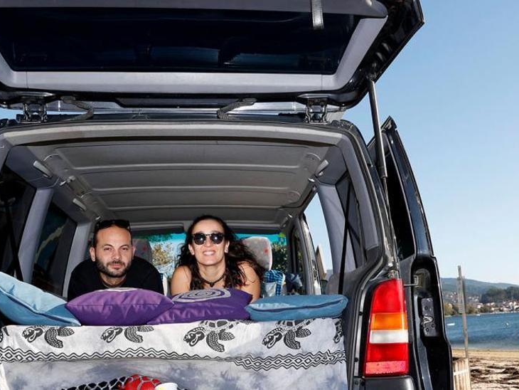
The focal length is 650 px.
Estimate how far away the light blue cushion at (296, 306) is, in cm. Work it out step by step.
Edges: (245, 310), (347, 304)
Real span ≈ 39.3 cm
Apparent span = √((347 − 245)² + (310 − 304)²) = 102 px
Depth = focal length × real span / apparent span = 650 × 39.3 / 102 = 250.4 cm
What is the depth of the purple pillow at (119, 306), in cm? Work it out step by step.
Edges: (65, 306), (172, 306)
Real span ≈ 39.9 cm
Apparent span = 172 − 65 = 107 px
Depth = focal length × real span / apparent span = 650 × 39.9 / 107 = 242.4 cm
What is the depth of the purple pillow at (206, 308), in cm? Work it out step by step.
Edges: (148, 322), (249, 317)
Real span ≈ 38.7 cm
Apparent span = √((249 − 148)² + (322 − 317)²) = 101 px
Depth = focal length × real span / apparent span = 650 × 38.7 / 101 = 249.1 cm
